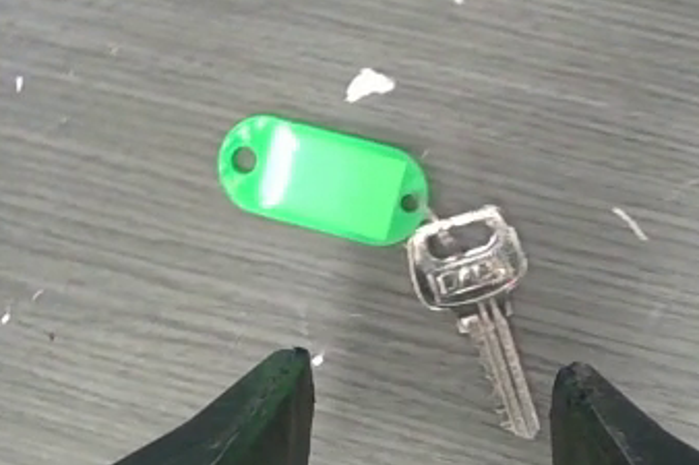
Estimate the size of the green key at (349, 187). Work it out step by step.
Actual size ≈ 4.8 cm
Opposite edges: (220, 154), (424, 206)
Size in the image = √((424 - 220)² + (206 - 154)²) = 211 px
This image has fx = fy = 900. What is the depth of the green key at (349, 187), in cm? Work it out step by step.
Distance = focal length · actual size / size in the image = 900 · 4.8 / 211 = 20.5 cm
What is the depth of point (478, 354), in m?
0.202
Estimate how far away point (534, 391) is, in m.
0.202
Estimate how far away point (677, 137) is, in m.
0.192
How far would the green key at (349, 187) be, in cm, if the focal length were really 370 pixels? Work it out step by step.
Distance = focal length · actual size / size in the image = 370 · 4.8 / 211 = 8.4 cm
